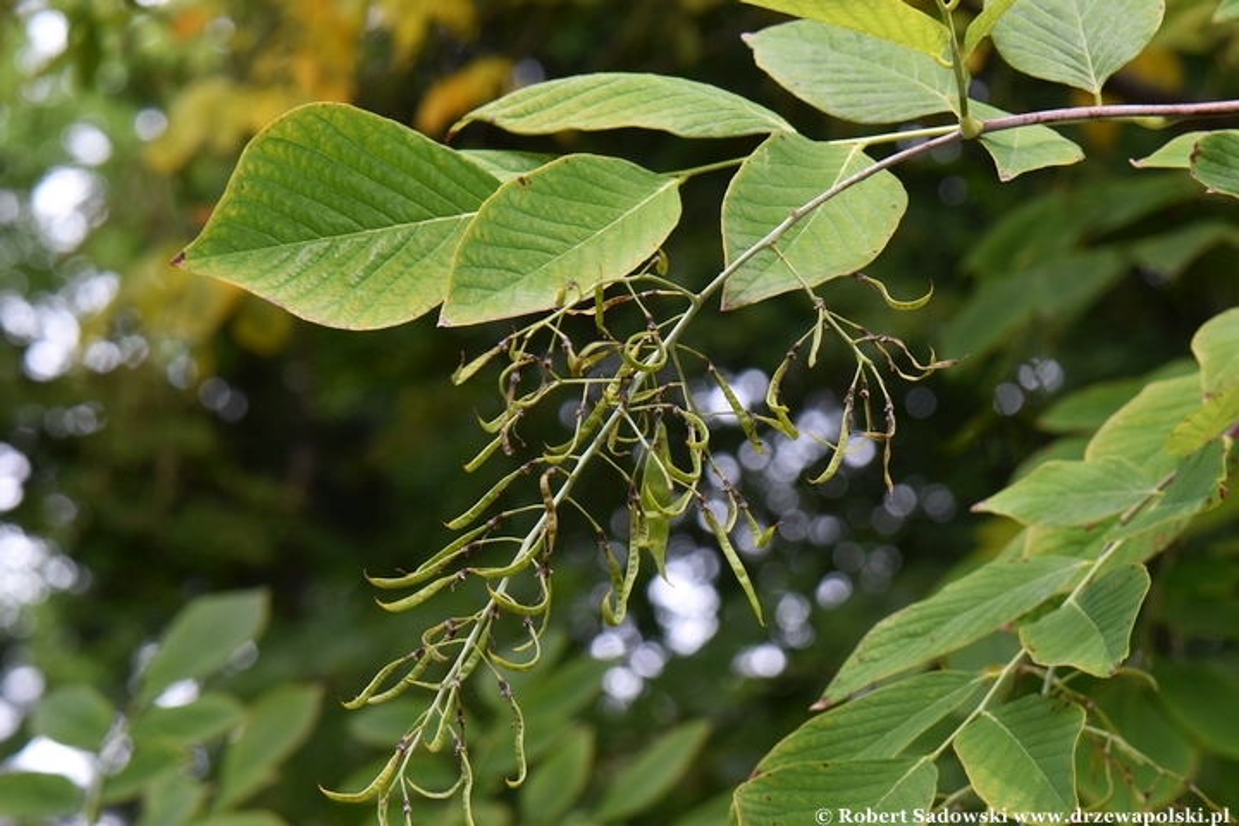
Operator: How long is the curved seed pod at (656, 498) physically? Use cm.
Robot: about 4.3 cm
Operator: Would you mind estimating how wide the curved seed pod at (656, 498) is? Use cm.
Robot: about 0.8 cm
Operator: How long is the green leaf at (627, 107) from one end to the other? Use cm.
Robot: about 10.6 cm
